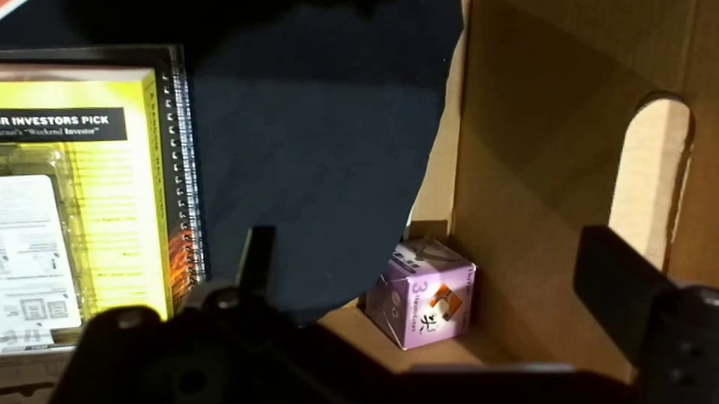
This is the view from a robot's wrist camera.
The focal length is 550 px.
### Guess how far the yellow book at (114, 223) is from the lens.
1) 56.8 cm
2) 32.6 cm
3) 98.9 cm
2)

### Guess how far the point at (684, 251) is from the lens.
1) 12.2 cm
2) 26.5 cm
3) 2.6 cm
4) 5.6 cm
2)

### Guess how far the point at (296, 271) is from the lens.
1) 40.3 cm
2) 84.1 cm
1)

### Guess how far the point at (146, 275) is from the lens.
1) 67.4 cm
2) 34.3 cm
2)

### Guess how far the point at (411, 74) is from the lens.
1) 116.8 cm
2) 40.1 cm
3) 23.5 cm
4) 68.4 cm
2)

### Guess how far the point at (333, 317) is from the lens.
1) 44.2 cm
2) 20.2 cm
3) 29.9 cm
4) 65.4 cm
1)

